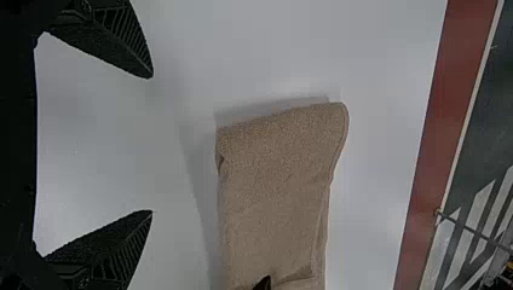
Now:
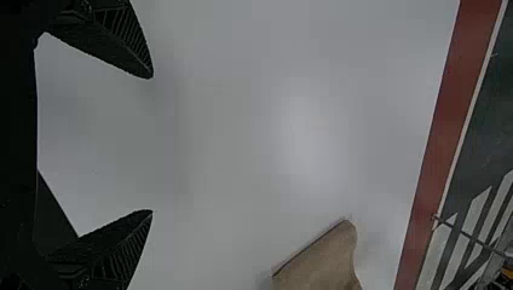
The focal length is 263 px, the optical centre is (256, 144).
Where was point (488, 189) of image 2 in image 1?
[491, 183]
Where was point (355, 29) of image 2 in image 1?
[336, 24]
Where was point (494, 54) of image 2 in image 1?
[493, 46]
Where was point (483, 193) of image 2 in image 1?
[486, 188]
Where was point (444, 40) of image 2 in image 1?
[434, 33]
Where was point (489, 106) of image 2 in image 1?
[490, 100]
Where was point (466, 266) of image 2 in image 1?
[471, 262]
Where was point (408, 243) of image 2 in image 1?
[411, 240]
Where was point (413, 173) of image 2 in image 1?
[407, 172]
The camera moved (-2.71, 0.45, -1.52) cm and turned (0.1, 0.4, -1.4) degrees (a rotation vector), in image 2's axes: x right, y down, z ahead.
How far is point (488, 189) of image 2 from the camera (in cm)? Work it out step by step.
In image 1: (491, 183)
Lens distortion: small
Without the rotation = (491, 183) rotated by (-0.1, -0.4, 1.4) degrees = (487, 189)
Shift in x = 487 − 488 = -1 px, too small to triangulate
Estimated depth ≈ 384.2 cm
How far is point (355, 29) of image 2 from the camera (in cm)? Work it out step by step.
In image 1: (336, 24)
Lens distortion: small
Without the rotation = (336, 24) rotated by (-0.1, -0.4, 1.4) degrees = (337, 27)
Shift in x = 337 − 355 = -18 px
Pixels from centre = 337 − 256 = 81 px
Depth = (focal length × move right − pixels from centre × move ahead) / shift = (263 × (-2.71) − 81 × (-1.52)) / (-18) = (-712.73 − (-123.12)) / (-18) = -589.61 / (-18) = 32.8 cm
